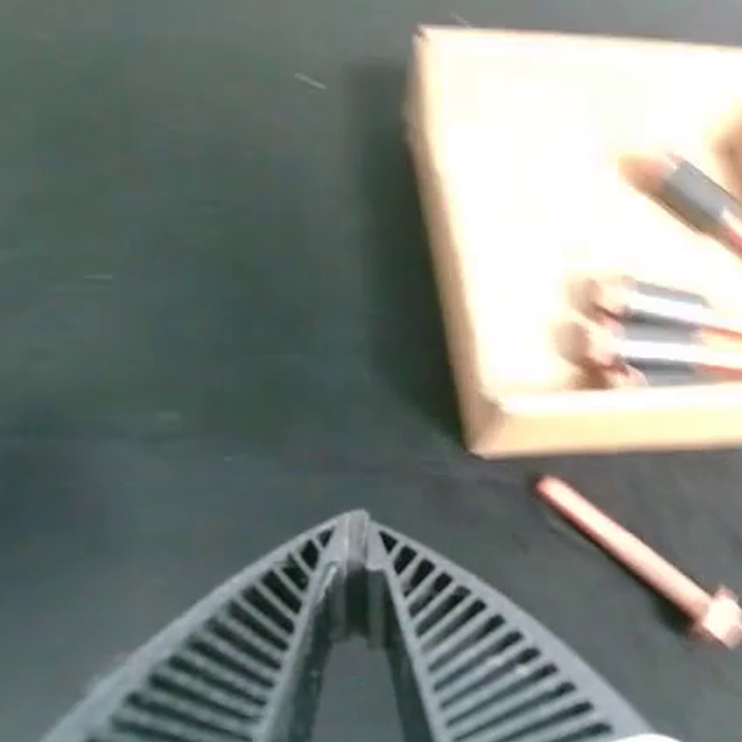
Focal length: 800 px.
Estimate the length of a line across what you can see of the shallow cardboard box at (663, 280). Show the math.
True span ≈ 15.4 cm
Opposite edges: (653, 41), (671, 448)
Span in pixels = √((671 − 653)² + (448 − 41)²) = 407 px
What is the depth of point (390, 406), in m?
0.262
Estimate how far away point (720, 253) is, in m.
0.325
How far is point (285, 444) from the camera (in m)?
0.251
